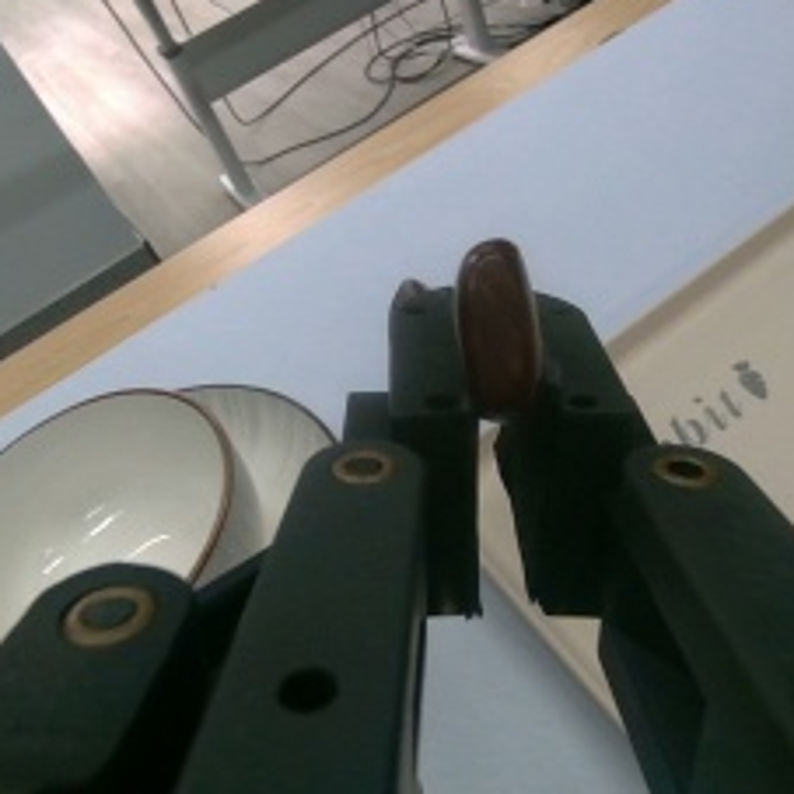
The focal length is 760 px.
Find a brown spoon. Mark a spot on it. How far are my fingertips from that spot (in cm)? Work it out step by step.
Where the fingertips would meet: at (494, 425), depth ~ 11.4 cm
Brown spoon: at (494, 327), depth ~ 9.4 cm
Ahead = object depth - fingertip depth = 9.4 - 11.4 = -2.0 cm
Right of the fingertips ~ -0.2 cm
Down from the fingertips ~ -1.3 cm
Distance = sqrt(ahead**2 + right**2 + down**2) = sqrt((-2.0)**2 + (-0.2)**2 + (-1.3)**2) = 2.4 cm
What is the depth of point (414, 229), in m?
0.433
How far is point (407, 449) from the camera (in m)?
0.085
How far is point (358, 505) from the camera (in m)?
0.072
